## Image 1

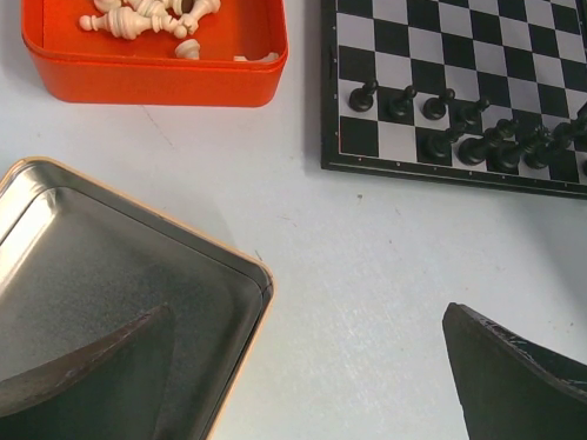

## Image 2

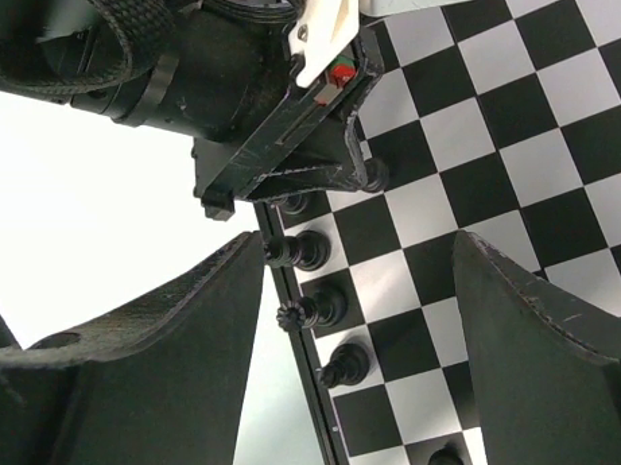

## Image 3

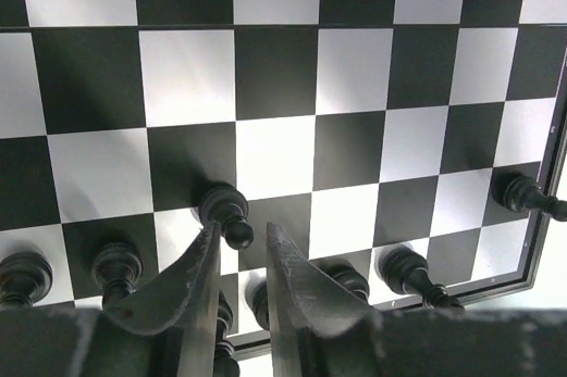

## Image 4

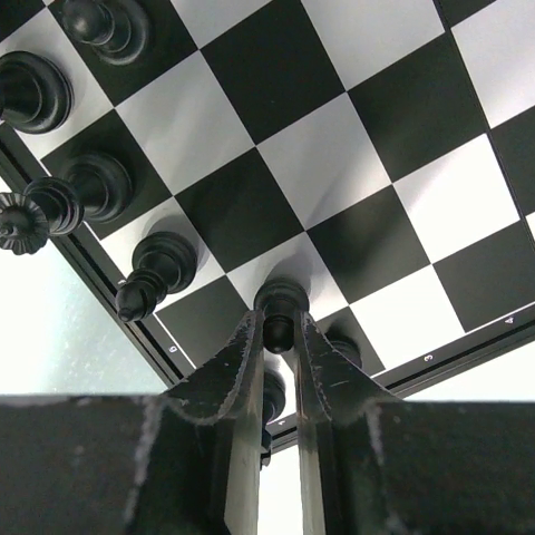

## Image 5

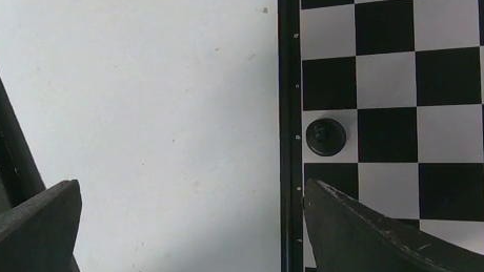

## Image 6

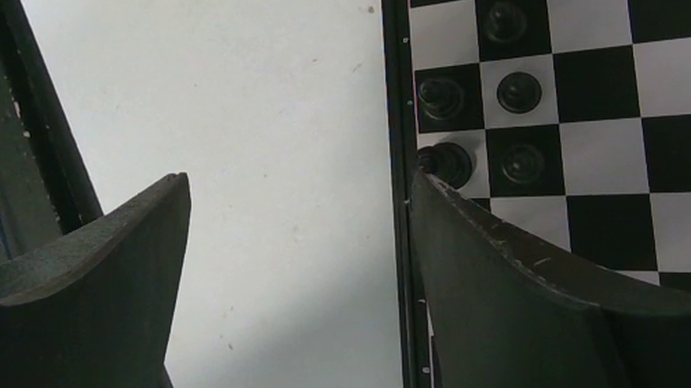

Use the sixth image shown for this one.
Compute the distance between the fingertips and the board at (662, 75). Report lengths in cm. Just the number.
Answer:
20.0
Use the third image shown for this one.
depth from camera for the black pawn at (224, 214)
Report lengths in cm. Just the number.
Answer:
16.9
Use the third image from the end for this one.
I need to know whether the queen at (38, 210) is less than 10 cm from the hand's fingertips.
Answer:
Yep
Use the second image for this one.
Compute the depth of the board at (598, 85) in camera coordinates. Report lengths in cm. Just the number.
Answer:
29.1
